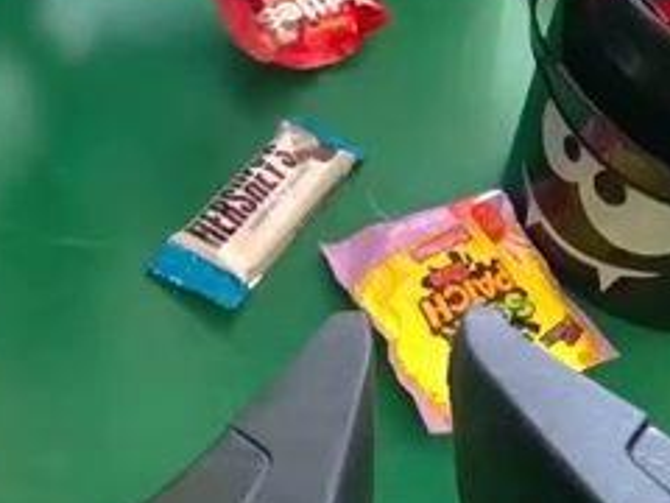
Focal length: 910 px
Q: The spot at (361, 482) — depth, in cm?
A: Roughly 7.6 cm.
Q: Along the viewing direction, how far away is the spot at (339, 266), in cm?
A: Roughly 30.8 cm.
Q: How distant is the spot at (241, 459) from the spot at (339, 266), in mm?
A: Roughly 238 mm.
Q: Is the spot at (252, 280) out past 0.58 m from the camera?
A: Nope.
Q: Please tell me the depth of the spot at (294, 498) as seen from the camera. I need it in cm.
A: Roughly 6.4 cm.
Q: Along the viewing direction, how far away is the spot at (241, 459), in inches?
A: Roughly 2.7 in.
